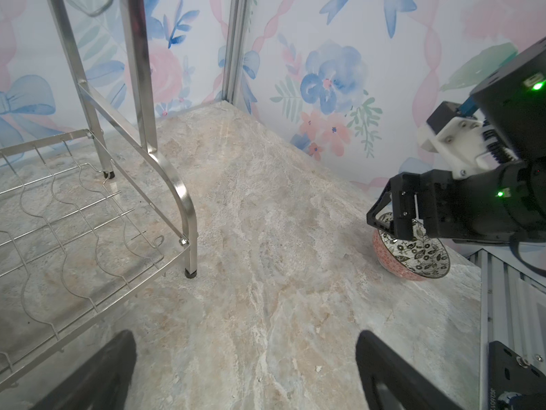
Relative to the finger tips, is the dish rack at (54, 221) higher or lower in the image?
The dish rack at (54, 221) is higher in the image.

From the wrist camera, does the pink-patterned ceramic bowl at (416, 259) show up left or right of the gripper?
Right!

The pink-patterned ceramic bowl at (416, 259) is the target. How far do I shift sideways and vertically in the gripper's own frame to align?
Move the gripper 29.8 centimetres right and 16.5 centimetres down.

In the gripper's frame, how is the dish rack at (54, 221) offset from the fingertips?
The fingertips will meet the dish rack at (54, 221) after a gripper-frame move of 27.6 centimetres left, 7.4 centimetres down and 23.1 centimetres forward.

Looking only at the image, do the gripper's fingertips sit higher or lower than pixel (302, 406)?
In the image, the gripper's fingertips appear higher than pixel (302, 406).

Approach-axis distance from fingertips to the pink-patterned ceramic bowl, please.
Close to 25.8 centimetres.

